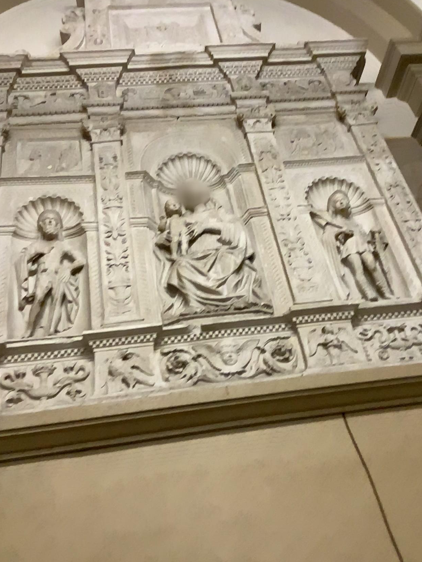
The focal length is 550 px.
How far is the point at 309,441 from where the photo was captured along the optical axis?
184 centimetres

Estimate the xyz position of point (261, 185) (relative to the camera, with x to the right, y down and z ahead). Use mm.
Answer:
(241, -458, 2630)

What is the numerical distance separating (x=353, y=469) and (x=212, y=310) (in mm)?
788

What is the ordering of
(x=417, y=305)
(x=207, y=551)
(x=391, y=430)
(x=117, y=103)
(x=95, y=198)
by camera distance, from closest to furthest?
1. (x=207, y=551)
2. (x=391, y=430)
3. (x=417, y=305)
4. (x=95, y=198)
5. (x=117, y=103)

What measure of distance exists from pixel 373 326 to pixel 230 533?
0.99m

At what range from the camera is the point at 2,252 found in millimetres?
2334

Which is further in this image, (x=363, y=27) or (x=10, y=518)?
(x=363, y=27)

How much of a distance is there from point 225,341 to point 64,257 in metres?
0.81

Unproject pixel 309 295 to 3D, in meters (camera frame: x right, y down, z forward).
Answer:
(0.41, 0.06, 2.27)

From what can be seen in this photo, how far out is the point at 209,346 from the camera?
2.07 m

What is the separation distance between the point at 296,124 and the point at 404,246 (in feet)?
3.15

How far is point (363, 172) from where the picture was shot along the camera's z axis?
109 inches

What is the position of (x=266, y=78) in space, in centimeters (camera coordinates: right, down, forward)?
(31, -115, 312)

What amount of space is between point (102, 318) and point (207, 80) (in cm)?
164

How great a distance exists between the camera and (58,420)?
1.75 metres

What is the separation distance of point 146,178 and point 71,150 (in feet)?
1.37

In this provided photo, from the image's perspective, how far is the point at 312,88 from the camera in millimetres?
3109

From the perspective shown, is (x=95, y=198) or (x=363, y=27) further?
(x=363, y=27)

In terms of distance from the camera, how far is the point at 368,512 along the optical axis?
1712 mm

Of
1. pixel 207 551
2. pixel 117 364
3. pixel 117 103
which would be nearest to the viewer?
pixel 207 551

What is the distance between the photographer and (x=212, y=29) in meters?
3.35

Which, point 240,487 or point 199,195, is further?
point 199,195

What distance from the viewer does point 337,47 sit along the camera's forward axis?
3204 millimetres
